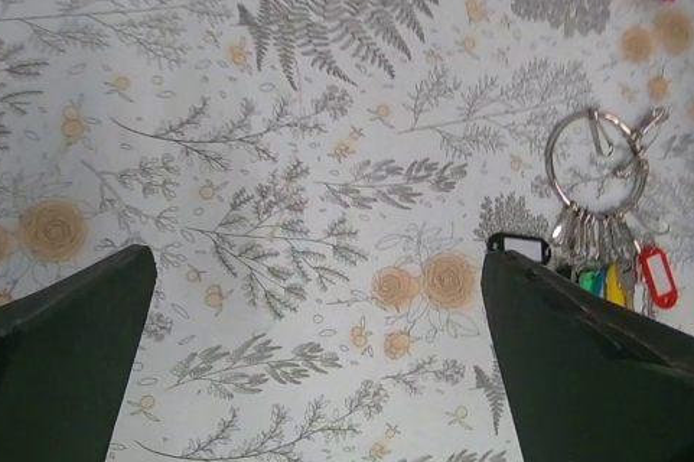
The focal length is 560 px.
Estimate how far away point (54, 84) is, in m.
0.355
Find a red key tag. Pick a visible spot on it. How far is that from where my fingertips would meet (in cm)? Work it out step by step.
Where the fingertips would meet: pixel (315, 262), depth ~ 14.9 cm
Red key tag: pixel (654, 264), depth ~ 42.6 cm
Forward = object depth - fingertip depth = 42.6 - 14.9 = 27.7 cm
Right of the fingertips ~ 25.3 cm
Down from the fingertips ~ 3.7 cm
Straight-line distance = sqrt(forward**2 + right**2 + down**2) = sqrt(27.7**2 + 25.3**2 + 3.7**2) = 37.7 cm
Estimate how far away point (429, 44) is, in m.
0.413
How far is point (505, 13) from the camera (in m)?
0.429
